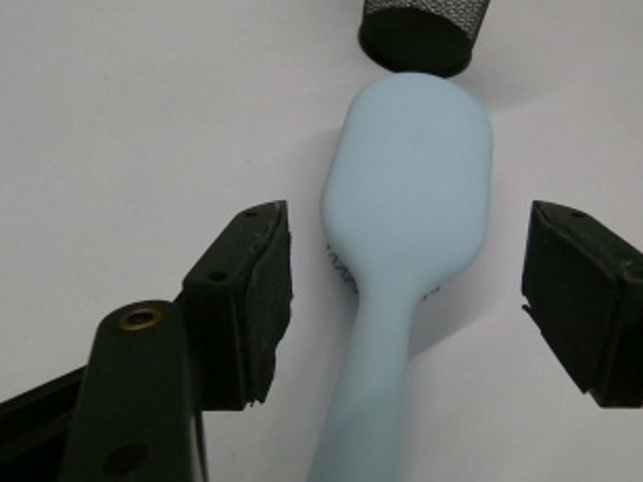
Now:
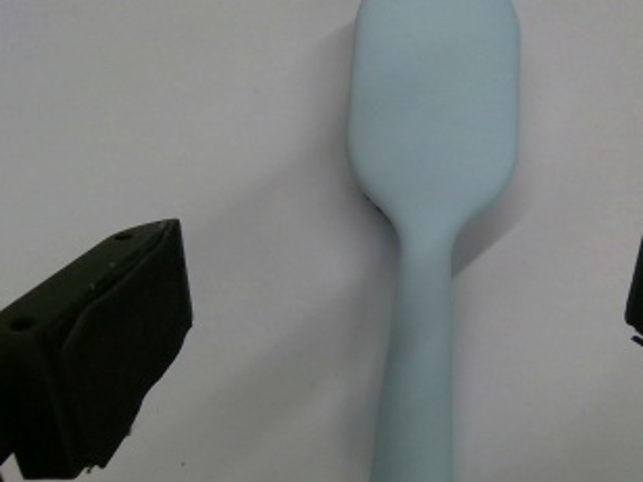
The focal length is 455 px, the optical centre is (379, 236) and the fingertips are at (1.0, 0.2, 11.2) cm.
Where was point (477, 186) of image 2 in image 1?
[443, 253]
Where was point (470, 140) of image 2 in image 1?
[441, 211]
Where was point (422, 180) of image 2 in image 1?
[391, 239]
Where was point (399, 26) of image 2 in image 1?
[386, 112]
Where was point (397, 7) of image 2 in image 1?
[386, 99]
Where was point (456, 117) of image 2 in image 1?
[430, 189]
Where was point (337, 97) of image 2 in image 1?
[321, 178]
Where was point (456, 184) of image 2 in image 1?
[423, 247]
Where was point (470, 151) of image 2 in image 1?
[440, 220]
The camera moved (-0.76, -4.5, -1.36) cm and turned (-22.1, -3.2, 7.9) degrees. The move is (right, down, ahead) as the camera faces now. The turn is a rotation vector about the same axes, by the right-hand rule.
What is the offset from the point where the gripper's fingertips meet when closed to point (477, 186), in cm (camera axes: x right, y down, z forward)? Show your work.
In image 1: (443, 253)
Lens distortion: small
Without the rotation = (443, 253) rotated by (22.1, 3.2, -7.9) degrees = (464, 59)
Disparity in y = 59 - 186 = -127 px
Pixels from centre = 59 - 236 = -177 px
Depth = (focal length * move down - pixels from centre * move ahead) / disparity = (455 * (-4.5) - (-177) * (-1.36)) / (-127) = (-2047.5 - 240.72) / (-127) = -2288.22 / (-127) = 18.0 cm
Right of the camera = (x - centre x) * depth / focal length = (477 - 379) * 18.0 / 455 = 3.9 cm
Down from the camera = (y - centre y) * depth / focal length = (186 - 236) * 18.0 / 455 = -2.0 cm
Offset = (right, down, depth) - fingertips = (3.9, -2.0, 18.0) - (1.0, 0.2, 11.2) = (2.9, -2.2, 6.8) cm
If I closed now, would that point be between the fingertips? no
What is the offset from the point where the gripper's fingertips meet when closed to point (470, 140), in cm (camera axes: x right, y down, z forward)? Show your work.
In image 1: (441, 211)
Lens distortion: small
Without the rotation = (441, 211) rotated by (22.1, 3.2, -7.9) degrees = (458, 9)
Disparity in y = 9 - 140 = -131 px
Pixels from centre = 9 - 236 = -227 px
Depth = (focal length * move down - pixels from centre * move ahead) / disparity = (455 * (-4.5) - (-227) * (-1.36)) / (-131) = (-2047.5 - 308.72) / (-131) = -2356.22 / (-131) = 18.0 cm
Right of the camera = (x - centre x) * depth / focal length = (470 - 379) * 18.0 / 455 = 3.6 cm
Down from the camera = (y - centre y) * depth / focal length = (140 - 236) * 18.0 / 455 = -3.8 cm
Offset = (right, down, depth) - fingertips = (3.6, -3.8, 18.0) - (1.0, 0.2, 11.2) = (2.6, -4.0, 6.8) cm
If I closed now, would that point be between the fingertips? no
